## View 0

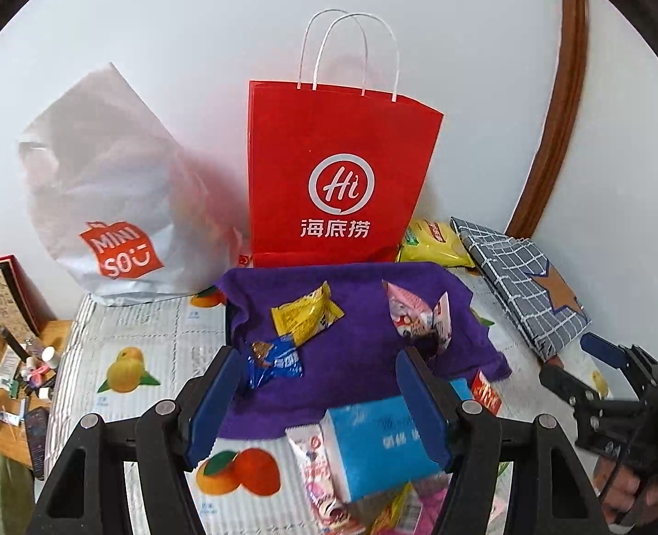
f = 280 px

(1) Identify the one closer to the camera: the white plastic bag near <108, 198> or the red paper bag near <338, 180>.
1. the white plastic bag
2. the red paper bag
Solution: 1
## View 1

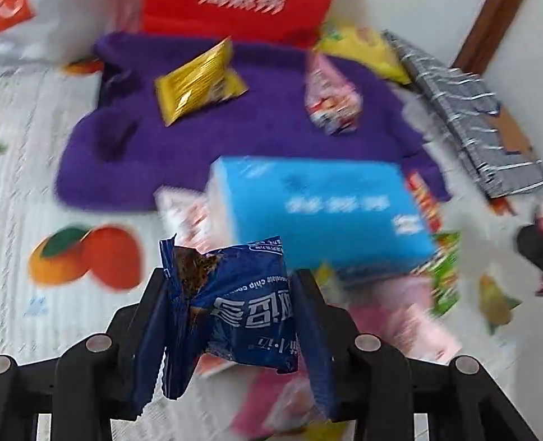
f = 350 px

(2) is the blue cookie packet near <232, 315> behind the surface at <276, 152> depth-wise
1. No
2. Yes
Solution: 1
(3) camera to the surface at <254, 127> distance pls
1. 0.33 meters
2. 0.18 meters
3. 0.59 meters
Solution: 1
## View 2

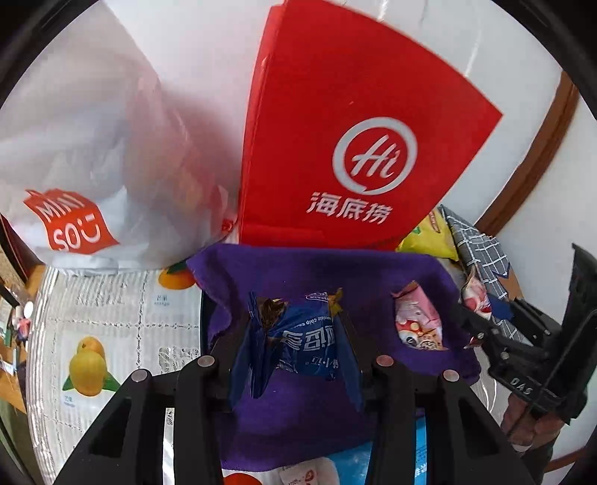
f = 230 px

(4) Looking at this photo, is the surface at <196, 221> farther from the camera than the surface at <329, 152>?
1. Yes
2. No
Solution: 1
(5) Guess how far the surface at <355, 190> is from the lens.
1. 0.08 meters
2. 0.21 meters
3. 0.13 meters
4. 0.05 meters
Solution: 2
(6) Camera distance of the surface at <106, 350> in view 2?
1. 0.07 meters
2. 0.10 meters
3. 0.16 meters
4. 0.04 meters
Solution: 3
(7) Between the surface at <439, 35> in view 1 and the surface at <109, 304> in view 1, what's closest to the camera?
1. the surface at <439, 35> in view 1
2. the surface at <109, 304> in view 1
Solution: 2
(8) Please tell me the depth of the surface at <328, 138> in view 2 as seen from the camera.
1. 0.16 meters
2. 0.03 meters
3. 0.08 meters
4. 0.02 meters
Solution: 1
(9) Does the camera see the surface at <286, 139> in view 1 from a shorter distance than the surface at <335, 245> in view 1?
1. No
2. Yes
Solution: 1
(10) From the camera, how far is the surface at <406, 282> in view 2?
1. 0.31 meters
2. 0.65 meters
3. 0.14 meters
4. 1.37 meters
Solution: 1
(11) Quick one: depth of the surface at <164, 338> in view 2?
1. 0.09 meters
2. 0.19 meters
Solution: 2
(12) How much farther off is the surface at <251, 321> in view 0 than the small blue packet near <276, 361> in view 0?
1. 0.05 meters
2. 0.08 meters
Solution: 1
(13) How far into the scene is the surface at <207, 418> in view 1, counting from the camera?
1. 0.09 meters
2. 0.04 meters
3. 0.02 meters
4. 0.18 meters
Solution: 4
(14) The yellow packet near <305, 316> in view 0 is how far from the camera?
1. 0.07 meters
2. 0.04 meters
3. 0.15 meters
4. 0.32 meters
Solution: 4
